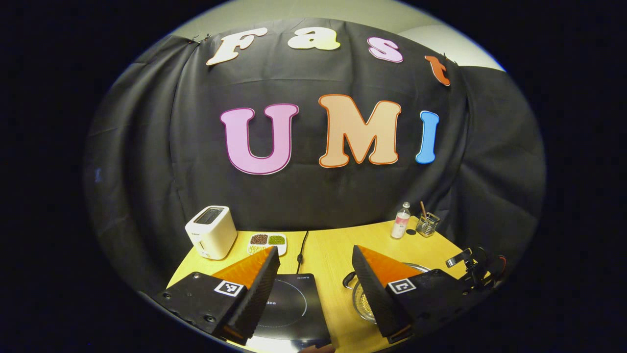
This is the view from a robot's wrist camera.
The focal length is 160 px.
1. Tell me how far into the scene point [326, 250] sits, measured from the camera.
52.8 centimeters
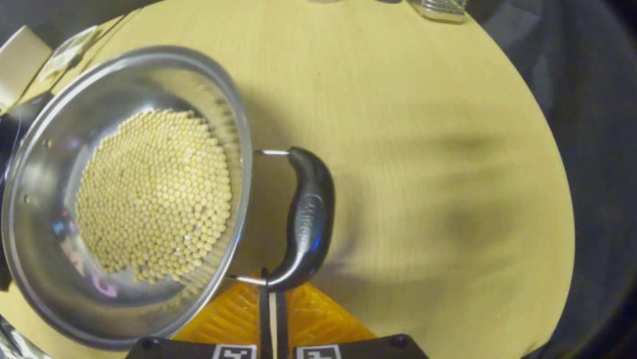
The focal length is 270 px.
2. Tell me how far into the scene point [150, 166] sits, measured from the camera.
20.5 centimeters
